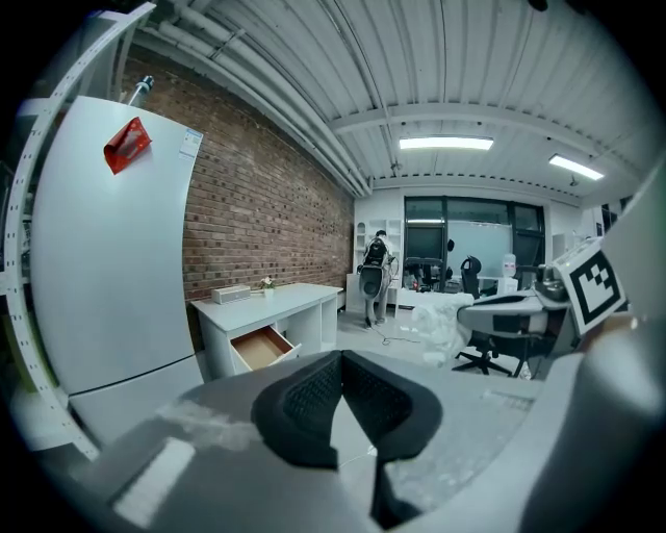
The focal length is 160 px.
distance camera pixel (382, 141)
193 cm.
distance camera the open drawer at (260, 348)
82 cm.
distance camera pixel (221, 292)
86 cm.
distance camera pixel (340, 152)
179 cm.
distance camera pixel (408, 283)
335 cm.
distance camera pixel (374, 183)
319 cm.
